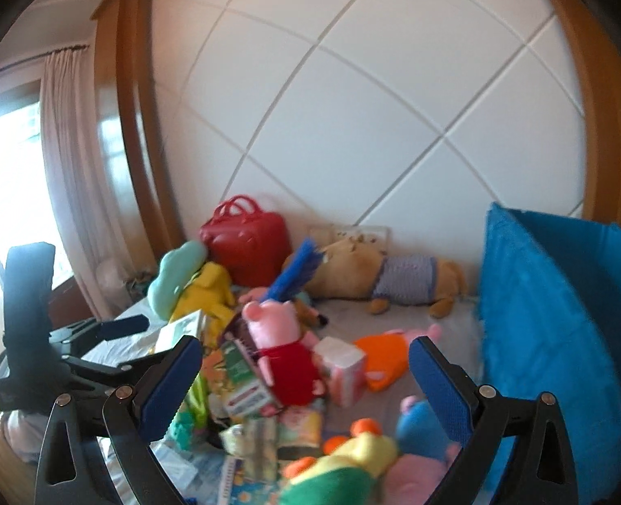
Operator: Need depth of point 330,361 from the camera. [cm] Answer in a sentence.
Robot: From where the picture was taken, point 330,361 is about 37.0 centimeters away.
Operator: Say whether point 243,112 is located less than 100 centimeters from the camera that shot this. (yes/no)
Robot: yes
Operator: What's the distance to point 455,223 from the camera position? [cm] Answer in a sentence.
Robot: Point 455,223 appears at a camera distance of 59.9 centimeters.
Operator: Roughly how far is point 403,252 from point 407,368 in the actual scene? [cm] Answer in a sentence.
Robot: The real-world distance between point 403,252 and point 407,368 is approximately 37.5 centimeters.
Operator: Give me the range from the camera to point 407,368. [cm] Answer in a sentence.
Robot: The range from the camera to point 407,368 is 40.3 centimeters.
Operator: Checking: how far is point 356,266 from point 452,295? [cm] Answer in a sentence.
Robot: The distance from point 356,266 to point 452,295 is 25.8 centimeters.
